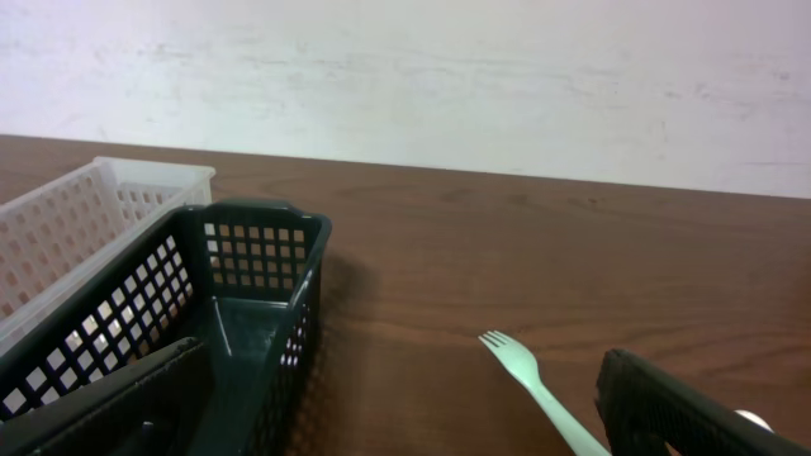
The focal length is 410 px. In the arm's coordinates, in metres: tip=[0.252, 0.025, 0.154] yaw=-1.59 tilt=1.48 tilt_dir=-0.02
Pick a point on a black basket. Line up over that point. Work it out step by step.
Black basket: pixel (212, 280)
Going straight down, the gripper lands: below the picture
Error right in the picture ≈ -0.163 m
Error up in the picture ≈ 0.211 m
Picture right, in the arm's axes = (cos(yaw), sin(yaw)) = (cos(-1.59), sin(-1.59)) = (-0.019, -1.000)
Picture up, in the arm's axes = (-sin(yaw), cos(yaw)) = (1.000, -0.019)
Move = error right × picture right + error up × picture up = -0.163 × (-0.019, -1.000) + 0.211 × (1.000, -0.019) = (0.214, 0.159) m
Goal = tip + move = (0.252, 0.025) + (0.214, 0.159) = (0.466, 0.184) m
Length of the move = √(0.214² + 0.159²) = 0.267 m
Lined up already (within 0.02 m)? 0.267 ≥ 0.02, so no
